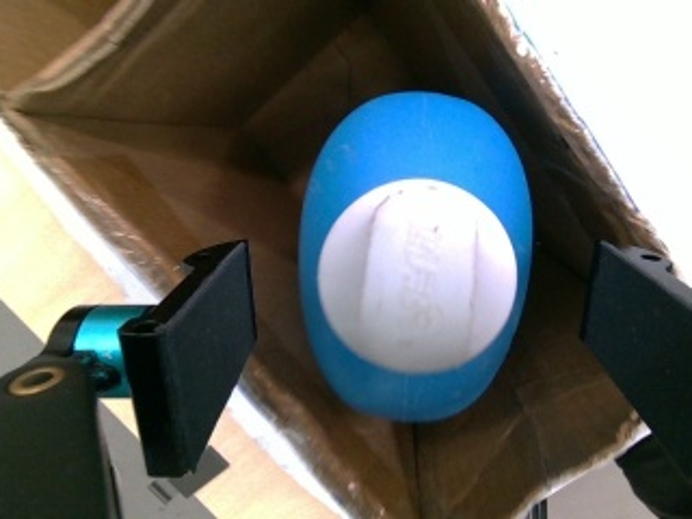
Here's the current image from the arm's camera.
depth of the point at (260, 59)
Give it in cm. Round it. Leave out the unit. 19
How far is the point at (574, 135) from where the picture was taken? Give it in cm. Round it. Leave out the unit. 9
The point at (602, 422) — depth? Give it in cm. Round it. Leave out the unit. 12
How far back from the lens is the point at (474, 46)? Give it in cm. Round it. Leave out the unit. 11
